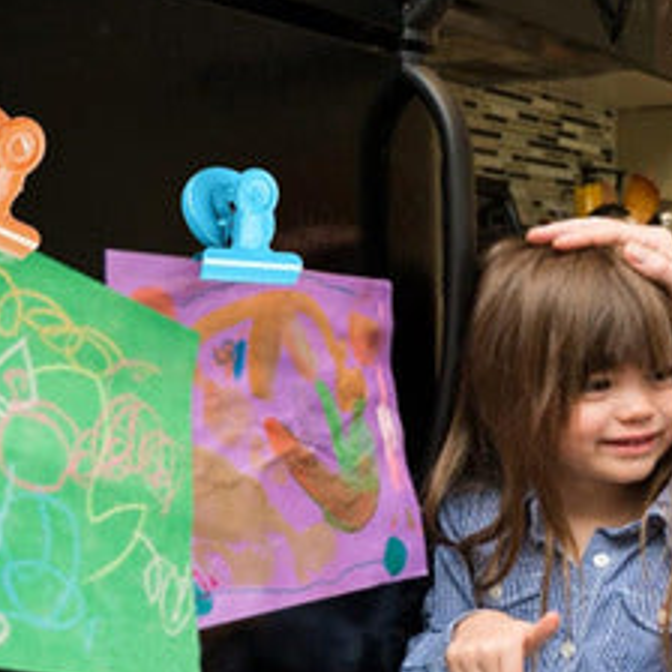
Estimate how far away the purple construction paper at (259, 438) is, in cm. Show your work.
Endpoints: (131, 250), (221, 626)
Physical span ≈ 24.0 cm
Span in the image = √((221 - 131)² + (626 - 250)²) = 387 px
Focal length ≈ 1540 px
Depth = focal length · physical span / span in the image = 1540 · 24.0 / 387 = 95.5 cm
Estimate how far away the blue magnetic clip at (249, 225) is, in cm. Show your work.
Endpoints: (188, 180), (299, 277)
Physical span ≈ 8.6 cm
Span in the image = √((299 - 188)² + (277 - 180)²) = 147 px
Depth = focal length · physical span / span in the image = 1540 · 8.6 / 147 = 90.1 cm
